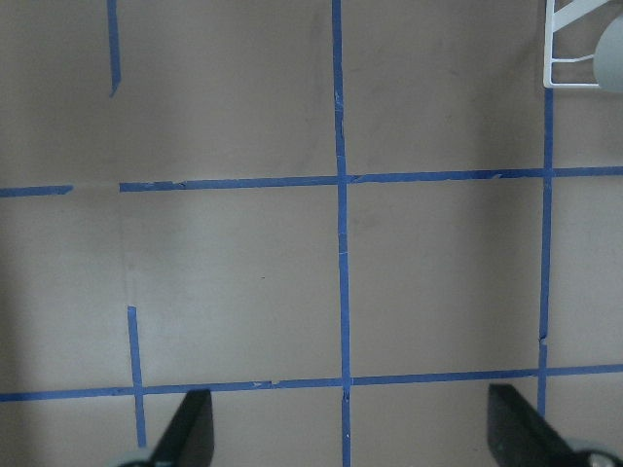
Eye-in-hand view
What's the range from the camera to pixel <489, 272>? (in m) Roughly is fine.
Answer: Roughly 0.53 metres
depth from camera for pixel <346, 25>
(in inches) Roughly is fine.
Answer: Roughly 20 inches
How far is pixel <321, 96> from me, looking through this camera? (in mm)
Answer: Roughly 504 millimetres
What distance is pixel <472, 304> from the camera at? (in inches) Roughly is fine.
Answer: Roughly 21 inches
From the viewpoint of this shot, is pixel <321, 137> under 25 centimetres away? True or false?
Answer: False
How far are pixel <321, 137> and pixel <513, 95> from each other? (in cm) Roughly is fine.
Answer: Roughly 22 centimetres
